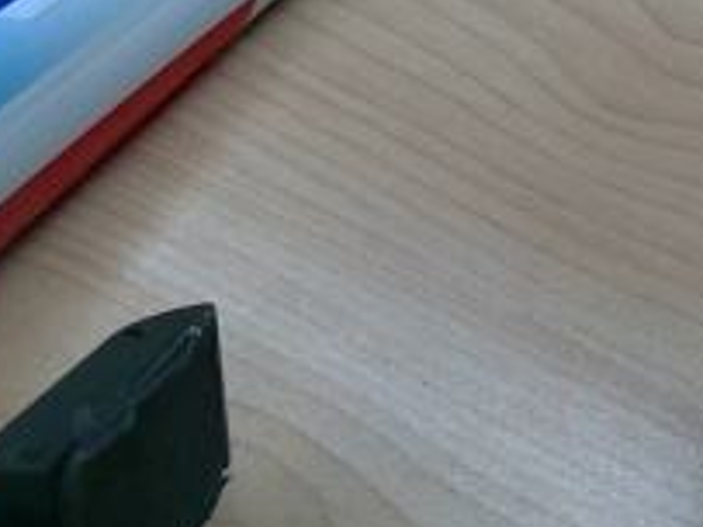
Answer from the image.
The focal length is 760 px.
1. distance from camera to point [652, 494]?
0.11 m
2. Compared with point [618, 279], is point [119, 216] closer to the camera? Answer yes or no.
no
3. What's the distance from my viewpoint to point [566, 119]?
0.14 m
4. So how far is point [119, 216] from point [618, 279]?
0.09 m
5. Depth reading at point [441, 355]?
0.12 m
6. Is point [365, 53] less than 0.3 m away from where the picture was taken? Answer yes or no.
yes
